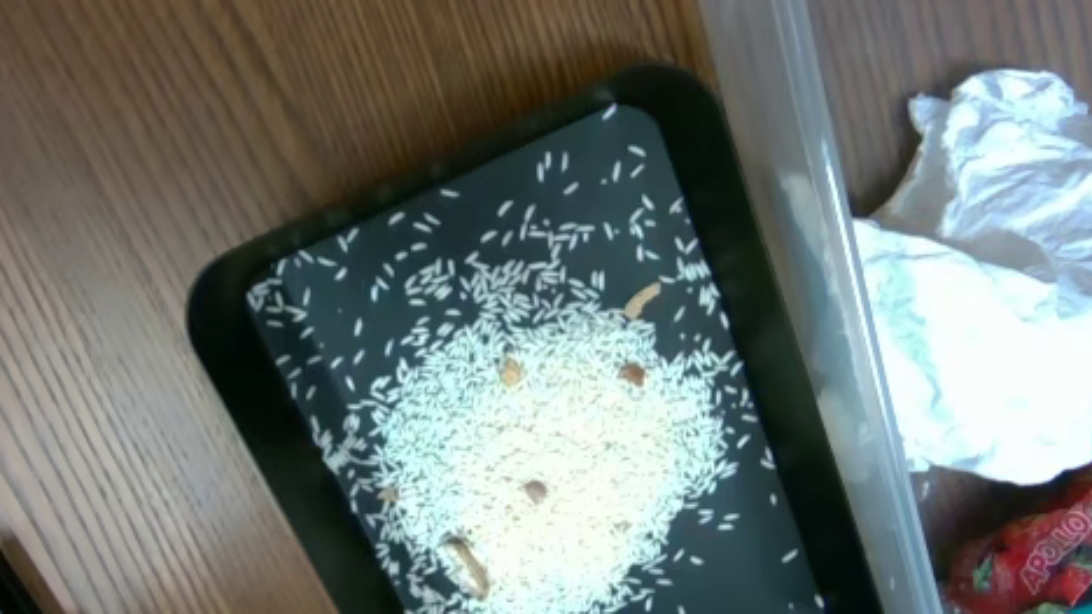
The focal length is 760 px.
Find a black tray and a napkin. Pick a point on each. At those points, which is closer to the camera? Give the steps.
Black tray: at (290, 330), depth ≈ 29.8 cm
Napkin: at (1016, 257), depth ≈ 22.5 cm
Compare the depths: 22.5 < 29.8
Closer to the camera: napkin
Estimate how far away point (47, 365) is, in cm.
31.0
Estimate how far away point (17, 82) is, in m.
0.277
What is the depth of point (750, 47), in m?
0.220
